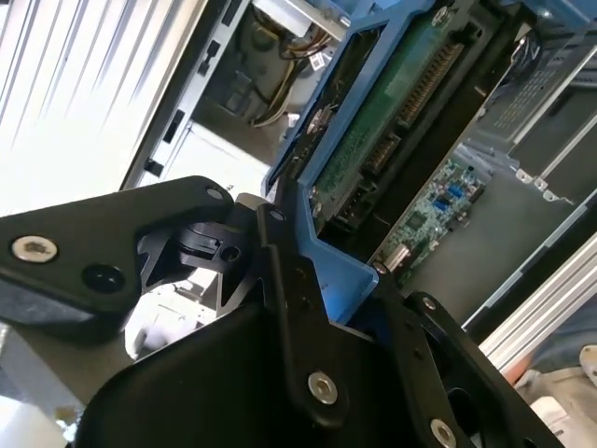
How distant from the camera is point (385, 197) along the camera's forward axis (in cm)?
12.2

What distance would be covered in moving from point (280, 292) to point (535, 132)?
47.6 cm

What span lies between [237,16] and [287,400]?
25.2 centimetres

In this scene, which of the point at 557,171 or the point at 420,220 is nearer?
the point at 557,171

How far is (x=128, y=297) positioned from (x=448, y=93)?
10.3 cm

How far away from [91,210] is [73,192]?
44.5 centimetres

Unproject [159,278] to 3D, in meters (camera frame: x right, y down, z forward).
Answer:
(-0.036, 0.014, 0.094)

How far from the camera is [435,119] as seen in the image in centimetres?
11.4

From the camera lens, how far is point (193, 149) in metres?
0.29

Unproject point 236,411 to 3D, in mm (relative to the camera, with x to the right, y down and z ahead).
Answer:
(-10, 31, 61)

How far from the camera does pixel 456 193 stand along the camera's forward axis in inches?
18.25

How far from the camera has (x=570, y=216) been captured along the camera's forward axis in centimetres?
31.8

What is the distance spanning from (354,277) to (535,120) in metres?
0.28

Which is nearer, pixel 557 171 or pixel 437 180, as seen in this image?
pixel 557 171

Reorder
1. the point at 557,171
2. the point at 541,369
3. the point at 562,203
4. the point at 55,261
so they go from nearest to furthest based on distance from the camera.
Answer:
the point at 55,261
the point at 562,203
the point at 557,171
the point at 541,369

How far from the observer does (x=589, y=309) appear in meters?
0.98

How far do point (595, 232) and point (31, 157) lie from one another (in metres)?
0.59

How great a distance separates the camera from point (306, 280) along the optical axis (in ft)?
0.29

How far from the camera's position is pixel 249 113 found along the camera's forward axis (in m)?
0.42

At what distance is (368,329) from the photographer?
10.2cm

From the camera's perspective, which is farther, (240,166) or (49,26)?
(49,26)

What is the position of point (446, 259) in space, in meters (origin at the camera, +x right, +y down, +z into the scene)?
(0.187, 0.045, 0.464)

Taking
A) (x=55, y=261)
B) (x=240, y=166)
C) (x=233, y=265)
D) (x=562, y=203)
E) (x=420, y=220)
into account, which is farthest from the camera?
(x=420, y=220)
